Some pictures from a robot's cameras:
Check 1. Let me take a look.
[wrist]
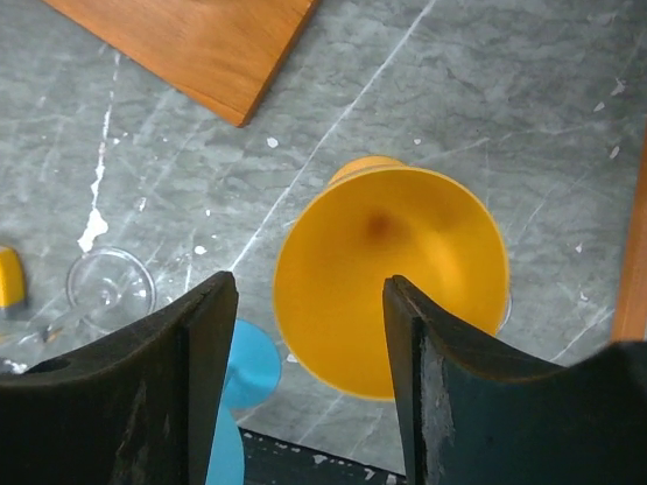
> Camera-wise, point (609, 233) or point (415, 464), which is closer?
Point (415, 464) is closer.
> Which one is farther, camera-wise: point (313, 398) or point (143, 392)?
Point (313, 398) is more distant.
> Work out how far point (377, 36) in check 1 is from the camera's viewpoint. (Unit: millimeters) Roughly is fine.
Its depth is about 289 mm.
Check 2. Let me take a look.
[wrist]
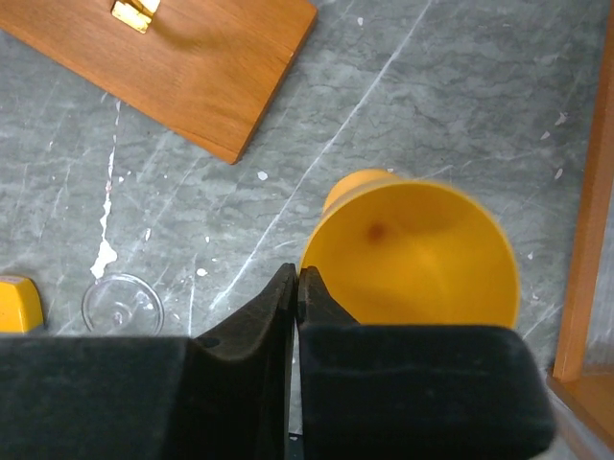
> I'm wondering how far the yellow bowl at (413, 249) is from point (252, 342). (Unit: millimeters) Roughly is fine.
I get 141 mm.
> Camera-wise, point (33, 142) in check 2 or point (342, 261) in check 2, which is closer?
The nearer one is point (342, 261) in check 2.
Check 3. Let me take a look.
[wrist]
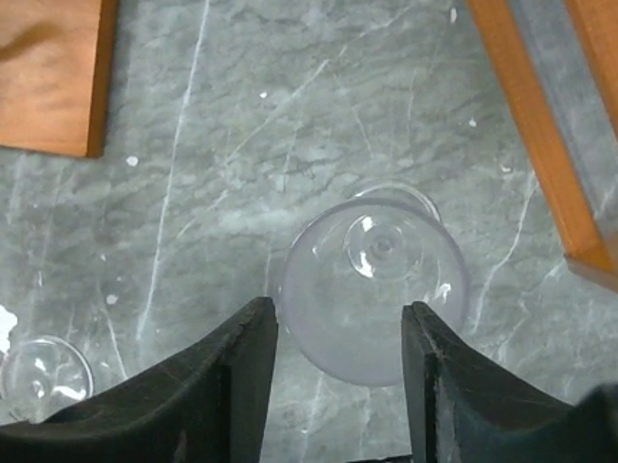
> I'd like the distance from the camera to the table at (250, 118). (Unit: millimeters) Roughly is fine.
369 mm or so.
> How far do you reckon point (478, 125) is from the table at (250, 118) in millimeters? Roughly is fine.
About 145 mm.
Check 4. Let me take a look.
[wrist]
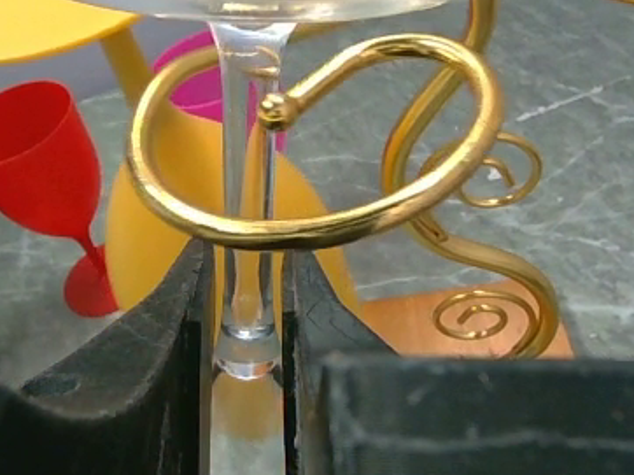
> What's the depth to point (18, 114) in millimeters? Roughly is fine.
The depth is 459 mm.
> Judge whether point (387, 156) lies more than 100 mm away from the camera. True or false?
True.
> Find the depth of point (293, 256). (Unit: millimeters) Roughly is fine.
I'd estimate 133 mm.
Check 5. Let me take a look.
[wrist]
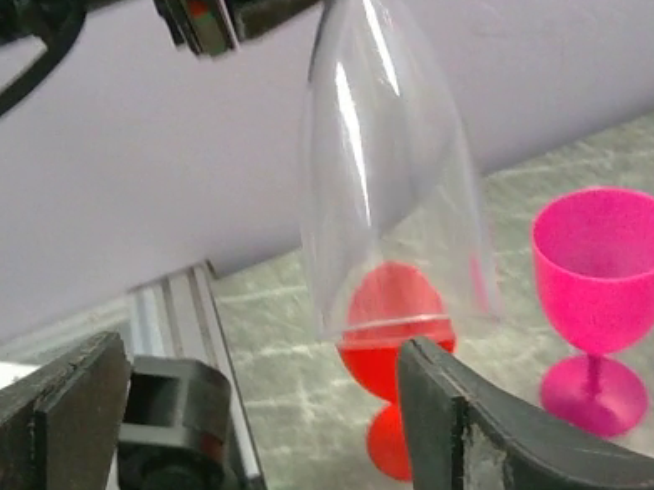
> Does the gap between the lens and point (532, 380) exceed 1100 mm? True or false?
False.
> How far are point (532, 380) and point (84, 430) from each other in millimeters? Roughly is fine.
They're about 463 mm apart.
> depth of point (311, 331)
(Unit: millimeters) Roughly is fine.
It's roughly 614 mm from the lens.
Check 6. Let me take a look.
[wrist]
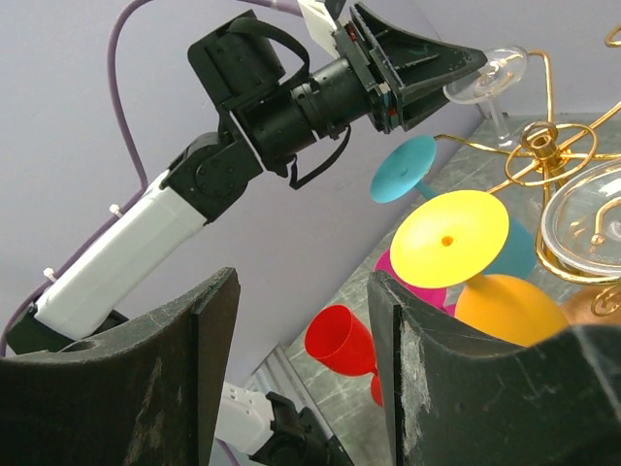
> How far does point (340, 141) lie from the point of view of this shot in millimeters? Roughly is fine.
The camera is 778 mm from point (340, 141).
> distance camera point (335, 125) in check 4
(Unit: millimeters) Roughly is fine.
About 616 mm from the camera.
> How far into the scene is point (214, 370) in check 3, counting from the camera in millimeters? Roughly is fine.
The camera is 97 mm from point (214, 370) in check 3.
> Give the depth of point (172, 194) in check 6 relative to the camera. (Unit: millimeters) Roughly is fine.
Looks like 338 mm.
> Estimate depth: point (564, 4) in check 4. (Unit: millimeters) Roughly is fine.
664 mm, roughly.
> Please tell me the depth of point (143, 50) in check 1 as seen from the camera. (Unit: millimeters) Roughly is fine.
284 mm.
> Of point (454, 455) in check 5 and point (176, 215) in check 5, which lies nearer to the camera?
The nearer one is point (454, 455) in check 5.
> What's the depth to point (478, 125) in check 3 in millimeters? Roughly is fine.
The depth is 346 mm.
